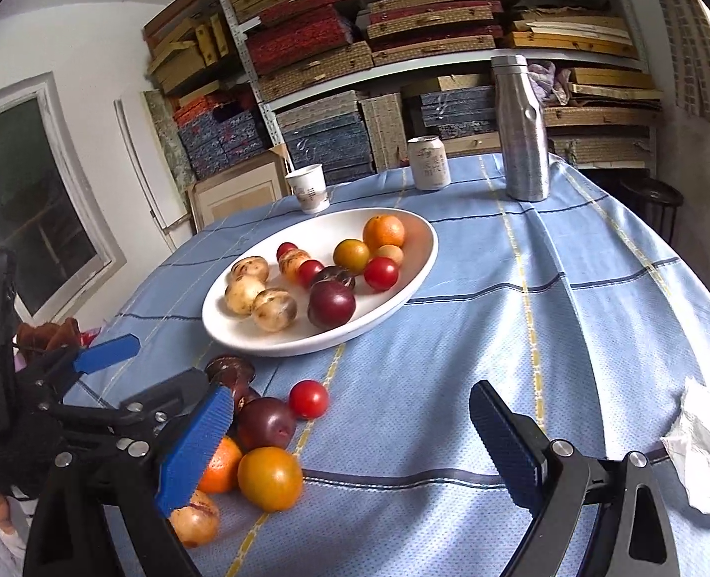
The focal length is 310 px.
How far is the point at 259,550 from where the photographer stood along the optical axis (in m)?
0.119

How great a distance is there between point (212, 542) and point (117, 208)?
1582mm

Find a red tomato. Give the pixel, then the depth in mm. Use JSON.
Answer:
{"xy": [308, 399], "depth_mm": 188}

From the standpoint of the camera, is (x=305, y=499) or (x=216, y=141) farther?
(x=216, y=141)

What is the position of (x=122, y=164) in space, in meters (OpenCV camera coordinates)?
(-1.180, -0.645, 1.139)

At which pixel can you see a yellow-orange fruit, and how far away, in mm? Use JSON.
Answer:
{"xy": [269, 479], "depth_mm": 134}

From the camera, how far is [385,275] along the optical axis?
0.888ft

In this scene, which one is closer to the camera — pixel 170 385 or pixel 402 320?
pixel 170 385

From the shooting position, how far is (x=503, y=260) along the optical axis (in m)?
0.282

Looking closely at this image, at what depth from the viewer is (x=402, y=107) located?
124.0cm

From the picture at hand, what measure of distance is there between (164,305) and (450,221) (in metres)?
0.457

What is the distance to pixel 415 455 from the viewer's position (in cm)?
15.5

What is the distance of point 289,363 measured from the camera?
24.9 cm

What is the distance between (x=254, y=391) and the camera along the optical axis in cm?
21.5

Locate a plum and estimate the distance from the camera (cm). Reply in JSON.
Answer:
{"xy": [265, 424], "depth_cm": 16.7}

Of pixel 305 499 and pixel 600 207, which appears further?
pixel 600 207

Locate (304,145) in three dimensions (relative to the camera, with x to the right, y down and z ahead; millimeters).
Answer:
(-241, -690, 1355)

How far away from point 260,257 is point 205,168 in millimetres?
1529

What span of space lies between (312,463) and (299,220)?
46.4 cm

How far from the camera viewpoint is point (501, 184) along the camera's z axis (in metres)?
0.453
